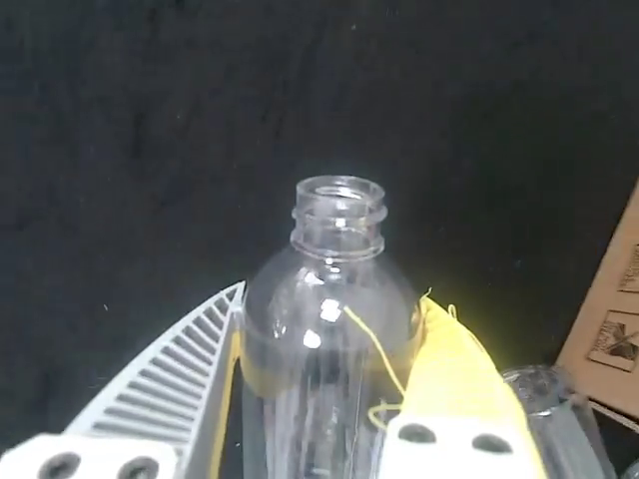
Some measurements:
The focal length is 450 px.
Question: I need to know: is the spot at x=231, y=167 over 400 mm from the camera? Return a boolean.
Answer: False

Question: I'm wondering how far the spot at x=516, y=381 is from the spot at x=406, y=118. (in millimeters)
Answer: 120 mm.

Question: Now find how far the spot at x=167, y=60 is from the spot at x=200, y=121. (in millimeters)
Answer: 30 mm.

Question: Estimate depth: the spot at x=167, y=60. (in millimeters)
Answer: 195 mm.

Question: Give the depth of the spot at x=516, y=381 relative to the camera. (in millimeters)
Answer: 184 mm.

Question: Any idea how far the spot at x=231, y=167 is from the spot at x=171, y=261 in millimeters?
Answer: 47 mm.

